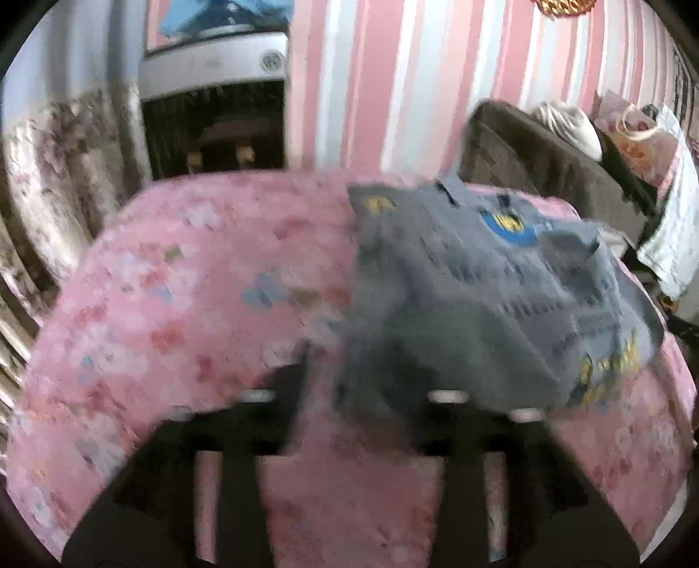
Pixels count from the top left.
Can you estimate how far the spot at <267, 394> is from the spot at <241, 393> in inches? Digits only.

4.0

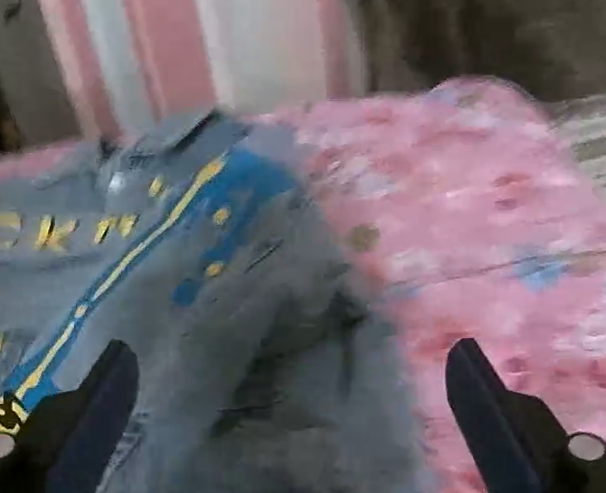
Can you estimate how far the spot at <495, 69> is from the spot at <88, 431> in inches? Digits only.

22.9

